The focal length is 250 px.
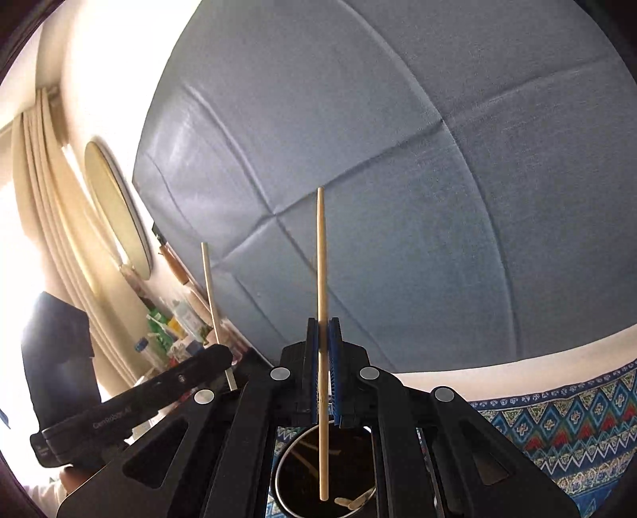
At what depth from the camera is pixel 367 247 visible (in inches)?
9.55

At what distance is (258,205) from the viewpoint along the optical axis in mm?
285

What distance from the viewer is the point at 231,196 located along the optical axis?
11.85 inches

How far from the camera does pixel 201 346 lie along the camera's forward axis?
64.4cm

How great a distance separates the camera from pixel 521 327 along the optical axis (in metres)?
0.20

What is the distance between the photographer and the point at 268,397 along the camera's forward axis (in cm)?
6.7

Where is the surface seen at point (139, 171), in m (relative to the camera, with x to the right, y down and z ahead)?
(-0.394, -0.209, 0.407)

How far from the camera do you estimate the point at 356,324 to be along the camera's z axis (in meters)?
0.33

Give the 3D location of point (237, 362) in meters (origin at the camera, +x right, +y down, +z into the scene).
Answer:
(-0.209, 0.255, 0.583)

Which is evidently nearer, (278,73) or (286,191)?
(278,73)

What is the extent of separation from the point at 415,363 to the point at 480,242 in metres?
0.22

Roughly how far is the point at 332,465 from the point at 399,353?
192 mm

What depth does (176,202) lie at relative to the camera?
1.272ft

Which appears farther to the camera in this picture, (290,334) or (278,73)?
(290,334)

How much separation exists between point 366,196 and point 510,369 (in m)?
0.29

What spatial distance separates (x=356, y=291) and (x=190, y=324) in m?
0.59

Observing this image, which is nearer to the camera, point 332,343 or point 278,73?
point 332,343
